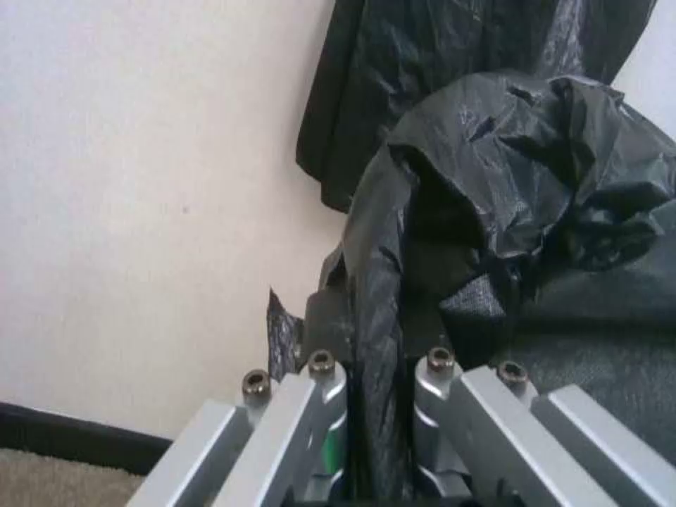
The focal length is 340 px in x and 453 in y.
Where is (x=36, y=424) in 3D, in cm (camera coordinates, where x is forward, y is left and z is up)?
(45.9, 41.2, -17.1)

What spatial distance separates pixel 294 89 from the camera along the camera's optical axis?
35.6 centimetres

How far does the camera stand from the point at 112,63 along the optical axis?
1.070 feet

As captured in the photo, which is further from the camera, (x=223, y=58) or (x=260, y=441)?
(x=223, y=58)

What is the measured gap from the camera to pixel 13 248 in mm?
382

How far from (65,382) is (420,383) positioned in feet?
1.770

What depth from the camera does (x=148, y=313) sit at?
43.2cm

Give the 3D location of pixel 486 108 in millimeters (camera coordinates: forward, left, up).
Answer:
(140, -60, 46)

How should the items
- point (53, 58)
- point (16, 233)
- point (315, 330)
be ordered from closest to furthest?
point (315, 330) < point (53, 58) < point (16, 233)

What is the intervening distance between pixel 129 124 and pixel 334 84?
0.707ft

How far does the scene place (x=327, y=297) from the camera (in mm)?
128

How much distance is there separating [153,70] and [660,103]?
0.575 m

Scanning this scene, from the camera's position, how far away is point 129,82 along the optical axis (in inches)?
13.19

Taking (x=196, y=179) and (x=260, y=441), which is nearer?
(x=260, y=441)

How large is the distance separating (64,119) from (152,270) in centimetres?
14.6

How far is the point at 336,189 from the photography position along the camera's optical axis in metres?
0.363

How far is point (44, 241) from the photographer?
38.3 cm

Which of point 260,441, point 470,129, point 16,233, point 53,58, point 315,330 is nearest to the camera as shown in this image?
point 260,441

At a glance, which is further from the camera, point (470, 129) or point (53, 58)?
point (53, 58)

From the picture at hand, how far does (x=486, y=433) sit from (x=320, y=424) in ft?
0.135

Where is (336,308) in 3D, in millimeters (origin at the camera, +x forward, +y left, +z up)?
(121, 1, -14)

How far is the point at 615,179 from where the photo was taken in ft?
0.436

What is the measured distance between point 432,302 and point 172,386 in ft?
1.516
